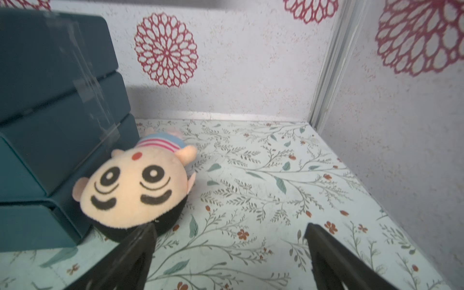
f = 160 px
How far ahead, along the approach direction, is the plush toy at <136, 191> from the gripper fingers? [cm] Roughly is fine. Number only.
7
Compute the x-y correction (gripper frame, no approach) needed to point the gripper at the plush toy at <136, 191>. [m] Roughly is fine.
0.10 left; 0.03 down
